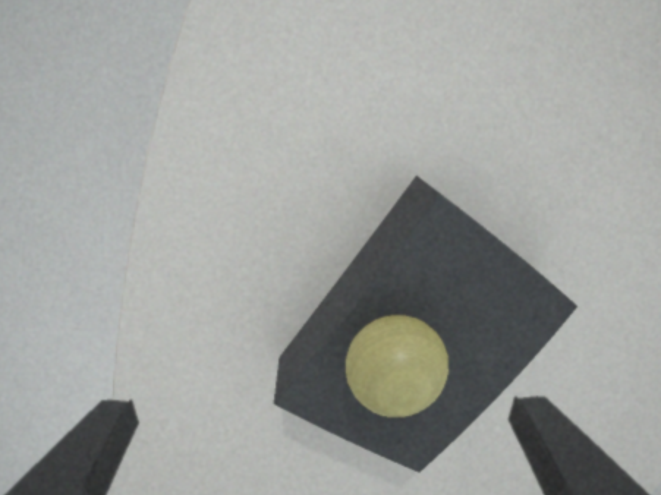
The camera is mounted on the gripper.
The ball located at (396, 366) is how far from the camera?
16.2 cm
I'd like to know how much farther the point at (24, 0) is than the box located at (440, 290) from where the camera is.
48.7 cm
camera to the point at (8, 243) distance pls
85.0 cm
depth check: the point at (120, 186) beyond the point at (224, 85)?
Yes
